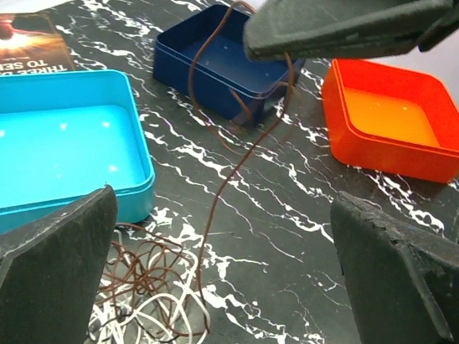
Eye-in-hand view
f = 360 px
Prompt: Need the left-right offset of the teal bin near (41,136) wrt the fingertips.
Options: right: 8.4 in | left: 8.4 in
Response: left: 8.4 in

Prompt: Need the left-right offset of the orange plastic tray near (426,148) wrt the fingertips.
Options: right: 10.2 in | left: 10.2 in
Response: right: 10.2 in

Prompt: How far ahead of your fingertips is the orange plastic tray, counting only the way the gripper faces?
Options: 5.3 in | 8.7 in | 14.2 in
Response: 8.7 in

